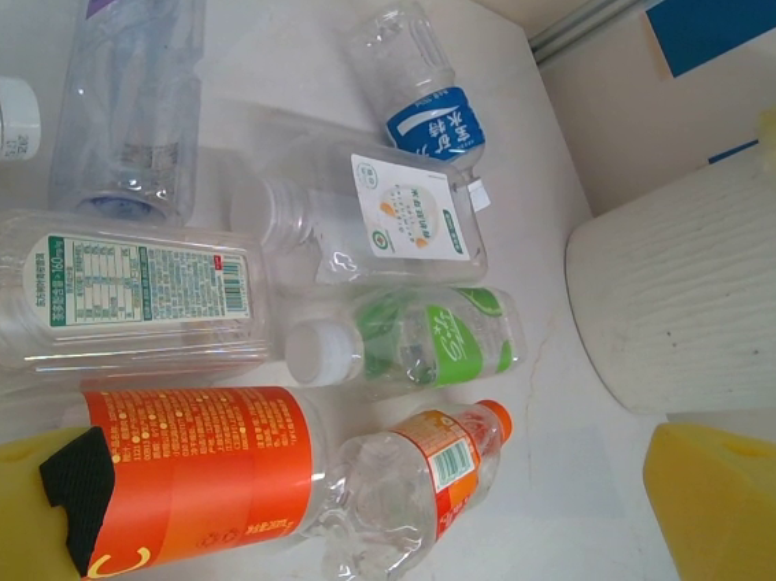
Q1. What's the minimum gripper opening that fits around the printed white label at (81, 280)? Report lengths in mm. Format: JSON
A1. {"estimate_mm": 28}

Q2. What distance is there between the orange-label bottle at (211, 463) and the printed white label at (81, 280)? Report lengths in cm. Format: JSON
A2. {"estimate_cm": 7.3}

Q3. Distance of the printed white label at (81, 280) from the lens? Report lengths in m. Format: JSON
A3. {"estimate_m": 0.170}

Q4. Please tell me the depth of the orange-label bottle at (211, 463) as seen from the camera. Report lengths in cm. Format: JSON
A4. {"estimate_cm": 17.6}

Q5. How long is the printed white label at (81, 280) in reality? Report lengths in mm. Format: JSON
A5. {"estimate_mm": 77}

